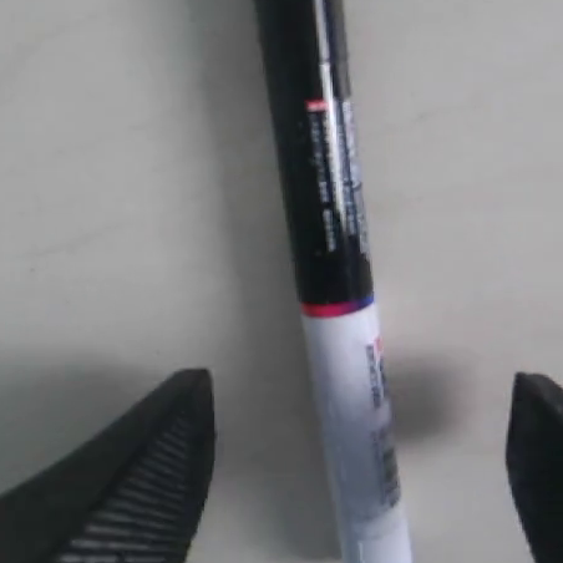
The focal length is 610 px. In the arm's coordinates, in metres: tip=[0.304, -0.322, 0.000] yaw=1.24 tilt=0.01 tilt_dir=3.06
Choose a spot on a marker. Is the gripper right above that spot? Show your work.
Marker: at (339, 294)
Going straight down, the gripper lands at: (369, 417)
Gap right in the image ≈ -0.006 m
Gap up in the image ≈ 0.026 m
Image right, in the arm's axes = (cos(yaw), sin(yaw)) = (cos(1.24), sin(1.24)) = (0.325, 0.946)
Image up, in the arm's axes = (-sin(yaw), cos(yaw)) = (-0.946, 0.325)
Move = gap right × image right + gap up × image up = -0.006 × (0.325, 0.946) + 0.026 × (-0.946, 0.325) = (-0.027, 0.003) m
New position = tip + move = (0.304, -0.322) + (-0.027, 0.003) = (0.277, -0.319) m
Length of the move = √((-0.027)² + 0.003²) = 0.027 m
Lined up (within 0.02 m)? 0.027 ≥ 0.02, so no
